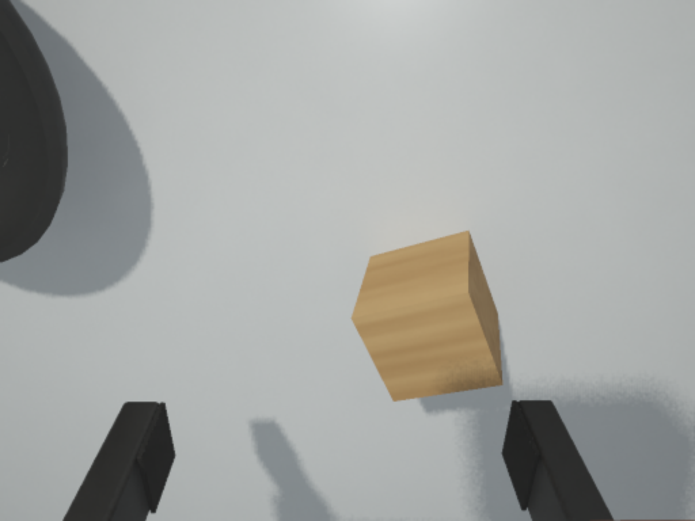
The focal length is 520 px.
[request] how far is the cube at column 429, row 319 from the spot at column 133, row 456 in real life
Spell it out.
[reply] six centimetres
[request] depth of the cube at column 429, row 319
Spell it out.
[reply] ten centimetres
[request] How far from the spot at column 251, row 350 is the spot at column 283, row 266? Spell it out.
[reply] three centimetres
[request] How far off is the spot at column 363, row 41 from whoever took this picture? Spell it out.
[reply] ten centimetres
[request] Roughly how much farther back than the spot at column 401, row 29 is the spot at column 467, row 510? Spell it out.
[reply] seven centimetres
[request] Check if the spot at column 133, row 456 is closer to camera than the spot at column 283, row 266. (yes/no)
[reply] yes
